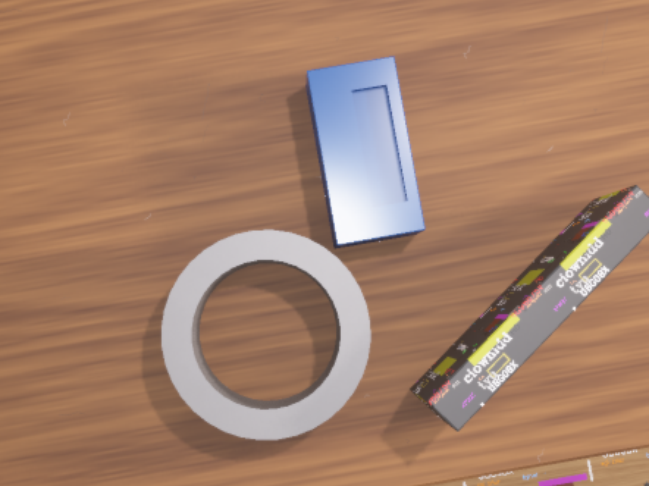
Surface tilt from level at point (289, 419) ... 0°
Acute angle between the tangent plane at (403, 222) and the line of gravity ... 90°
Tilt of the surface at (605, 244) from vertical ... 90°
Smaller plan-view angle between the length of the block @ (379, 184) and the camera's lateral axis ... 80°
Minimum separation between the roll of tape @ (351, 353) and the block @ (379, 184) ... 6 millimeters
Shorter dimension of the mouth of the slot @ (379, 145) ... 19 millimeters
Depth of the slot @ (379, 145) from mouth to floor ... 5 millimeters
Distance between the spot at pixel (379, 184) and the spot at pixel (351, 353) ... 90 millimeters
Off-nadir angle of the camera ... 4°
